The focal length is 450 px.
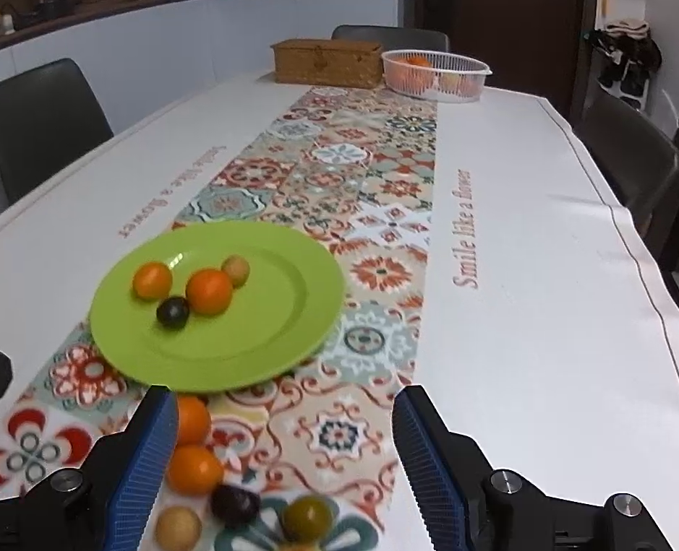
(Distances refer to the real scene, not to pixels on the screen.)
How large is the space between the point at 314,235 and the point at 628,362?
33.9 cm

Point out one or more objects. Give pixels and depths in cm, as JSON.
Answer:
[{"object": "green plate", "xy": [280, 311], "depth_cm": 36.4}, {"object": "tan fruit", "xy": [178, 529], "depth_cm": 19.9}, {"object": "dark plum", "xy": [236, 502], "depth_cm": 21.8}, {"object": "wicker box", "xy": [328, 62], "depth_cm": 95.9}]

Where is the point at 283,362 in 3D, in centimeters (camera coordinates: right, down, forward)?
(-3.8, 6.1, 30.3)

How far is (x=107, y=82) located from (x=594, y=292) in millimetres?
1490

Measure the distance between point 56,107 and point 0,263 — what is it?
2.585 ft

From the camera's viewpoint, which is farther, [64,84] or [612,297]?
[64,84]

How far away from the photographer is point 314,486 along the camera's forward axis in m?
0.25

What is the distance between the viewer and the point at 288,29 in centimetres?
179.6

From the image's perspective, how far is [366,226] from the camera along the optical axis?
19.18 inches

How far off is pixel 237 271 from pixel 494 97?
0.89 m

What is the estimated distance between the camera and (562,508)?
2.96 inches

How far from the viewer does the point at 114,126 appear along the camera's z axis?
1331 millimetres

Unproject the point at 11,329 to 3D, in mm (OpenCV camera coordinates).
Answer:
(-309, 53, 337)

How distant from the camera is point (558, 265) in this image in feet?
1.44

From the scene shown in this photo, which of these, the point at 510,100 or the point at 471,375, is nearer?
the point at 471,375

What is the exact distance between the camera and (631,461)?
0.838ft

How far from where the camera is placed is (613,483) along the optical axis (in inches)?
9.58

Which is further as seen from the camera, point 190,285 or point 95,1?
point 95,1
